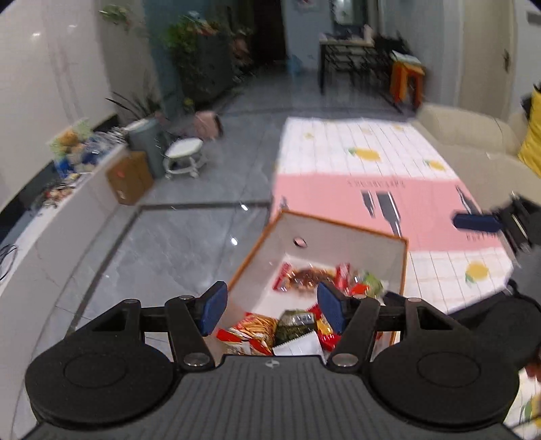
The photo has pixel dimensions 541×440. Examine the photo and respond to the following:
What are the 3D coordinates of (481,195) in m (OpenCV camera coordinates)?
(0.622, -0.096, 0.551)

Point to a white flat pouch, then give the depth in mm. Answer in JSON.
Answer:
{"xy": [299, 347], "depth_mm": 296}

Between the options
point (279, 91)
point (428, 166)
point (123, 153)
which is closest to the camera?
point (428, 166)

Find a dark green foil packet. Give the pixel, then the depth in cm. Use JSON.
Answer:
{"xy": [294, 323], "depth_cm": 33.2}

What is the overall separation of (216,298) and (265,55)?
572.2cm

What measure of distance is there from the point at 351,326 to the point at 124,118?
214.6cm

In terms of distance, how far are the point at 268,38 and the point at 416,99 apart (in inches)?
141.95

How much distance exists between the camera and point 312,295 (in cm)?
40.3

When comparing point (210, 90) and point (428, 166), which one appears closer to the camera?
point (428, 166)

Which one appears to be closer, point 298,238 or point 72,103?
point 298,238

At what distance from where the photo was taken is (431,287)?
38.2cm

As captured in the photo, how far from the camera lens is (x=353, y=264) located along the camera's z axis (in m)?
0.408

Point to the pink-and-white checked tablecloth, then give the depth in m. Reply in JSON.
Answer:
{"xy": [358, 158], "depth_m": 0.723}

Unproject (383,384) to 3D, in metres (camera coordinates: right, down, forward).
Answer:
(0.027, 0.037, 0.047)

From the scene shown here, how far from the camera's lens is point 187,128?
220.0 centimetres

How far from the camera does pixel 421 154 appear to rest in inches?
28.65

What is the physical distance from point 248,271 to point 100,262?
1.083 meters

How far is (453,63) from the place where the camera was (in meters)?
1.549

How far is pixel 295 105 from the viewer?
99.33 inches

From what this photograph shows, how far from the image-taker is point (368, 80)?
3097 millimetres
